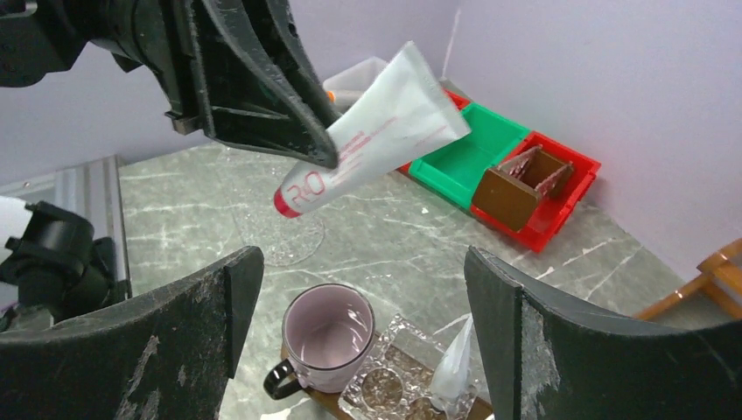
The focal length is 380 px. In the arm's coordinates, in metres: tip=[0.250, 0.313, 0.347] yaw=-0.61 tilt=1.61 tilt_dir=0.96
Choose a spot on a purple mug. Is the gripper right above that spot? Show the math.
Purple mug: at (328, 328)
Spot straight below the gripper: below the picture
Offset right in the picture ≈ -0.037 m
Offset up in the picture ≈ 0.107 m
Picture right, in the arm's axes = (cos(yaw), sin(yaw)) = (cos(-0.61), sin(-0.61)) = (0.820, -0.573)
Picture up, in the arm's axes = (-sin(yaw), cos(yaw)) = (0.573, 0.820)
Move = offset right × picture right + offset up × picture up = -0.037 × (0.820, -0.573) + 0.107 × (0.573, 0.820) = (0.031, 0.109) m
New position = tip + move = (0.250, 0.313) + (0.031, 0.109) = (0.281, 0.422) m
Length of the move = √(0.031² + 0.109²) = 0.113 m
Lined up (within 0.02 m)? 0.113 ≥ 0.02, so no
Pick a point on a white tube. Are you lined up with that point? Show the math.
White tube: at (402, 122)
Spot straight below the gripper: below the picture
Offset right in the picture ≈ 0.017 m
Offset up in the picture ≈ 0.067 m
Picture right, in the arm's axes = (cos(yaw), sin(yaw)) = (cos(-0.61), sin(-0.61)) = (0.820, -0.573)
Picture up, in the arm's axes = (-sin(yaw), cos(yaw)) = (0.573, 0.820)
Move = offset right × picture right + offset up × picture up = 0.017 × (0.820, -0.573) + 0.067 × (0.573, 0.820) = (0.052, 0.045) m
New position = tip + move = (0.250, 0.313) + (0.052, 0.045) = (0.302, 0.358) m
Length of the move = √(0.052² + 0.045²) = 0.069 m
Lined up (within 0.02 m)? 0.069 ≥ 0.02, so no
